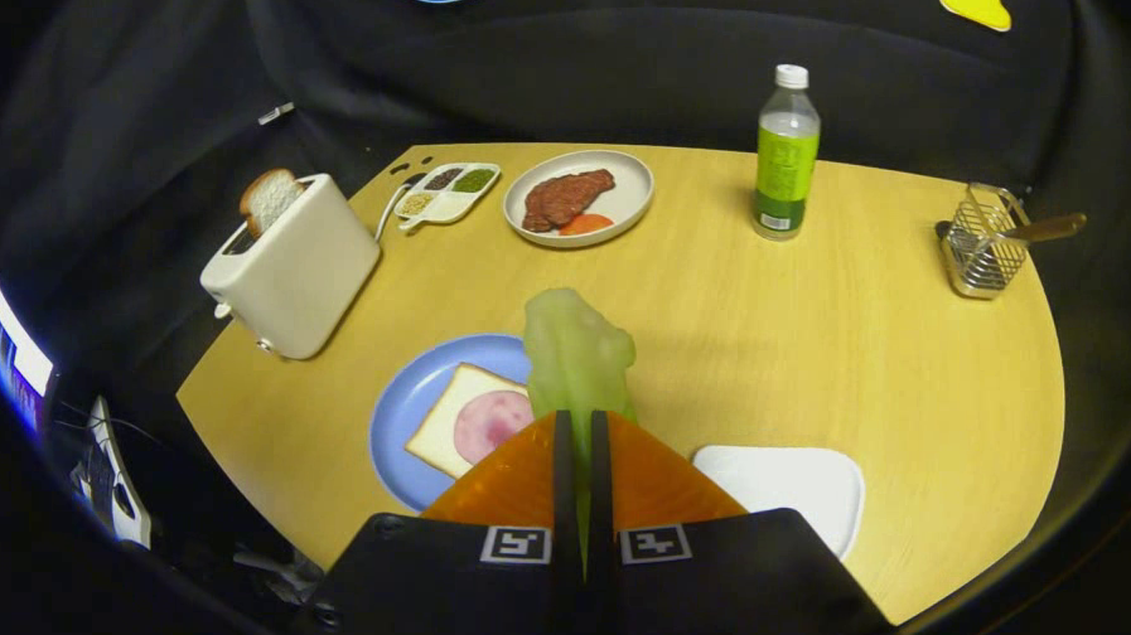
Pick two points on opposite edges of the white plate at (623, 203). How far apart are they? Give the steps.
Actual size ~ 20.2 cm
Edge pixels: (503, 208), (652, 190)
Size in the image = sqrt((652 - 503)**2 + (208 - 190)**2) = 150 px
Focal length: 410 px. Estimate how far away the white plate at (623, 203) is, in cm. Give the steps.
Distance = focal length * actual size / size in the image = 410 * 20.2 / 150 = 55.2 cm
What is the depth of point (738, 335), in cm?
36.0
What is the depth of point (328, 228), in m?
0.43
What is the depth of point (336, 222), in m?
0.45
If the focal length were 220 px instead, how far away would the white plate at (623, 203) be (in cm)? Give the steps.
Distance = focal length * actual size / size in the image = 220 * 20.2 / 150 = 29.6 cm
